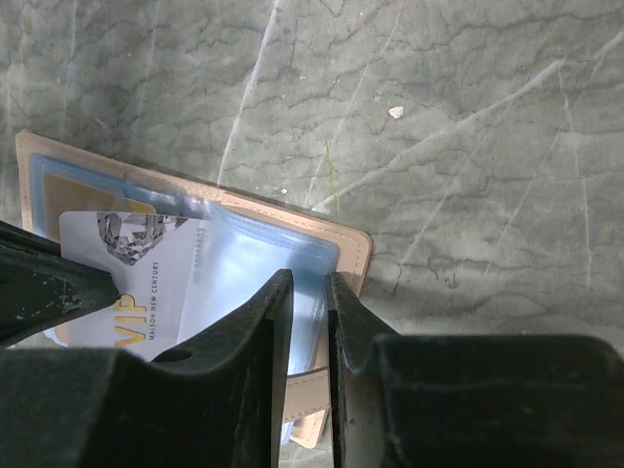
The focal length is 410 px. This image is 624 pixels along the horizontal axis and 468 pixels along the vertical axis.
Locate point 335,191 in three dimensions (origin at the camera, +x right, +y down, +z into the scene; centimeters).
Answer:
(0.8, -1.5, 14.3)

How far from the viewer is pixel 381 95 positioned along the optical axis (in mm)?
127

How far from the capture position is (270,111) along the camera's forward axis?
0.141m

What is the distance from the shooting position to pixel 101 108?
6.42 inches

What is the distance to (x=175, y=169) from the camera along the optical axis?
0.161m

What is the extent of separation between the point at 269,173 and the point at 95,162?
7.7 centimetres

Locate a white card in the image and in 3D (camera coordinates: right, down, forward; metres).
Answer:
(138, 264), at (-0.067, 0.012, 0.161)

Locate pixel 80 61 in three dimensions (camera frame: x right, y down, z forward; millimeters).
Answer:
(-89, -67, 159)

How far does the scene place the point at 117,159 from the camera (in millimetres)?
169

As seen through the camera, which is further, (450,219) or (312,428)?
(312,428)

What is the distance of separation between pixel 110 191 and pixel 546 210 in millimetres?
161

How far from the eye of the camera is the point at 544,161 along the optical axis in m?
0.118

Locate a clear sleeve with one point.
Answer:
[264,259]

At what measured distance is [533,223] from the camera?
12.5 centimetres

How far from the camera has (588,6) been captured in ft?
0.338

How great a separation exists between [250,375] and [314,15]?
10.8cm

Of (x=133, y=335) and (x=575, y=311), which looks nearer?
(x=575, y=311)

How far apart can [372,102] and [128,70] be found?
93 mm

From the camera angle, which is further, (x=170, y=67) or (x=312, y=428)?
(x=312, y=428)
